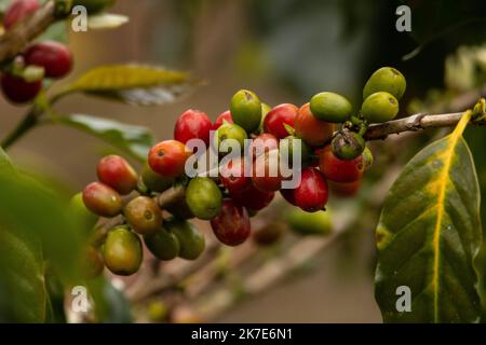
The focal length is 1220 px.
Prompt: Hey, how wide's the coffee cherry located at (122,251) (millimeters)? Answer in a sentence.
Response: The true width of the coffee cherry located at (122,251) is 12mm.

Prompt: The cluster of coffee cherries located at (232,180) width (millimeters)? Answer in a sentence.
Response: Width-wise, the cluster of coffee cherries located at (232,180) comes in at 42mm.

Prompt: What is the length of the cluster of coffee cherries located at (232,180) at its widest or tallest, whichever is longer (millimeters)? Answer in a sentence.
Response: At full length, the cluster of coffee cherries located at (232,180) measures close to 112mm.

Prompt: Before I do anything, I need to know how wide the ripe red berry located at (231,223) is. Answer in millimeters. Answer in a sentence.
Response: The true width of the ripe red berry located at (231,223) is 12mm.

Prompt: Guess how far the ripe red berry located at (231,223) is from the lens. Answer in millimeters. Answer in a sentence.
Response: The depth of the ripe red berry located at (231,223) is 394mm.

